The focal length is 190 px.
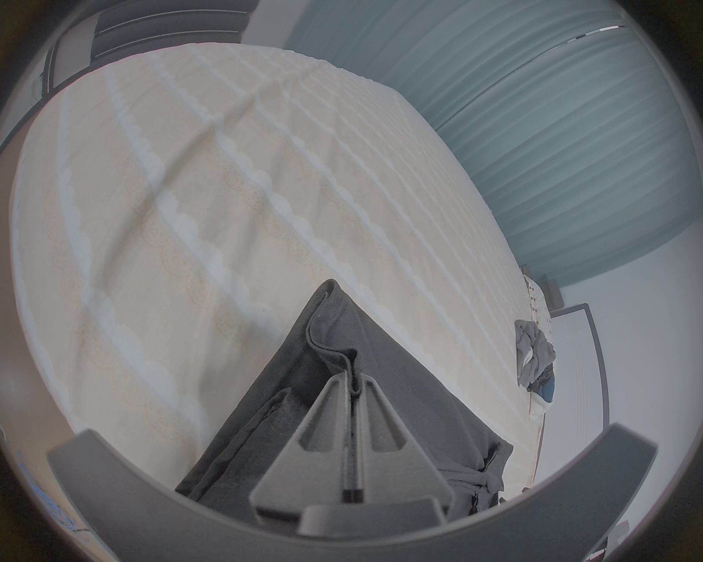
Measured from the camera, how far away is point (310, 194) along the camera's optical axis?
179 millimetres

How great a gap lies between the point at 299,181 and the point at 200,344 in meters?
0.167

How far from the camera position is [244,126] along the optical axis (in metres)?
0.154

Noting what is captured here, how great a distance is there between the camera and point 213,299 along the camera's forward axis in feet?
0.348

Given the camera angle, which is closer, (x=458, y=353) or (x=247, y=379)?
(x=247, y=379)

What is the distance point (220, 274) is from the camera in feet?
0.371

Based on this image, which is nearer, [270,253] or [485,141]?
[270,253]

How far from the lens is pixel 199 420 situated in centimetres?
7.8

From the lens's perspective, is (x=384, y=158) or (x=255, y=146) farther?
(x=384, y=158)

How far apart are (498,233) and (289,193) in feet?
3.706

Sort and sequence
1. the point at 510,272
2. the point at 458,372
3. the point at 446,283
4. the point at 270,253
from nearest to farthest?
the point at 270,253, the point at 458,372, the point at 446,283, the point at 510,272

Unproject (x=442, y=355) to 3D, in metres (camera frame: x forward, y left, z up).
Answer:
(0.226, -0.122, -0.098)

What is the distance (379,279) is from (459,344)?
0.182m

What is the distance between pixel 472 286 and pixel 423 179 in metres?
0.258

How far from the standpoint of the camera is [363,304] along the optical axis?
0.177 m

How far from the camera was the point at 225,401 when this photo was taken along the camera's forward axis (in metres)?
0.092

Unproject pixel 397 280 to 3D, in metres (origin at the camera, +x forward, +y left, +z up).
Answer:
(0.215, -0.054, 0.001)

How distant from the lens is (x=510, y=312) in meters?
0.530

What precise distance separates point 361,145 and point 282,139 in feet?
0.485

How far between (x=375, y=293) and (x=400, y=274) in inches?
2.04

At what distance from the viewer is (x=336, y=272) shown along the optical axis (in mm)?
169

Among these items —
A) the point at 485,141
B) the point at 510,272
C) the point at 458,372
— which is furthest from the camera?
the point at 485,141

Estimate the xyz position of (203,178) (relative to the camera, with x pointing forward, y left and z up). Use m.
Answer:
(0.119, 0.119, 0.084)
